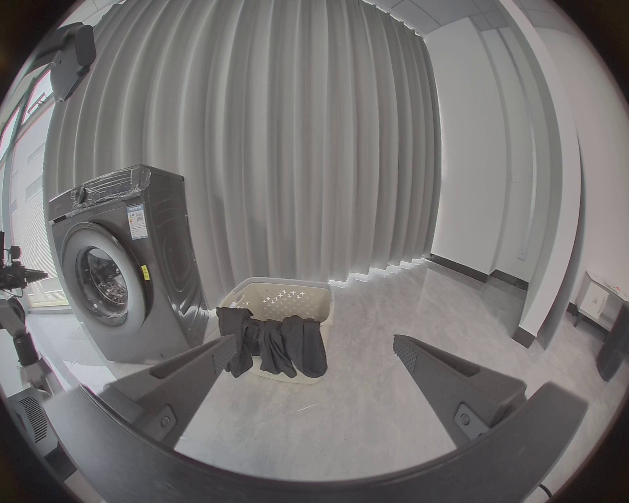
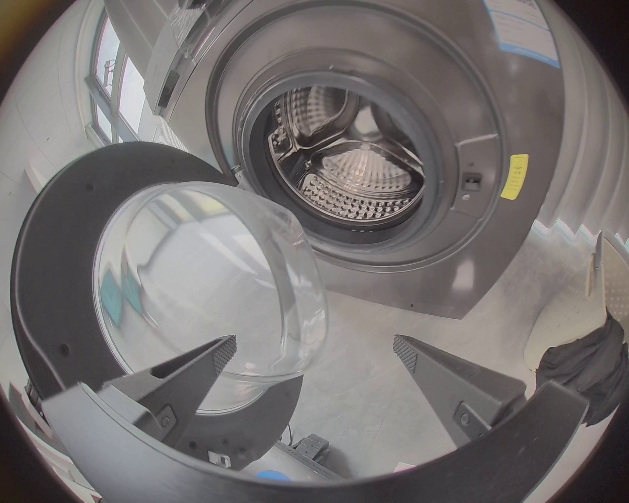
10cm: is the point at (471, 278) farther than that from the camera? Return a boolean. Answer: true
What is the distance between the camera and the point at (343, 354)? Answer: 50.4cm
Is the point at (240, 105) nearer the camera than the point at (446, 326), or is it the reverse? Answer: the point at (240, 105)
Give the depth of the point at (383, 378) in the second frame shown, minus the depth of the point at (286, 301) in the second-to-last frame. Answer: -32.3cm
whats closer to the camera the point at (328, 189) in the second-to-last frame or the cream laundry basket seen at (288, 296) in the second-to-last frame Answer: the cream laundry basket seen at (288, 296) in the second-to-last frame
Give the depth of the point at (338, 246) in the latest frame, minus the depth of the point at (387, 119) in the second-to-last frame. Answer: -74.0cm
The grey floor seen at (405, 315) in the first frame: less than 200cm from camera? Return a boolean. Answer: true
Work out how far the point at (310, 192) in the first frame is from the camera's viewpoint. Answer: 107.5cm
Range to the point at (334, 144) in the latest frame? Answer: 48.3cm
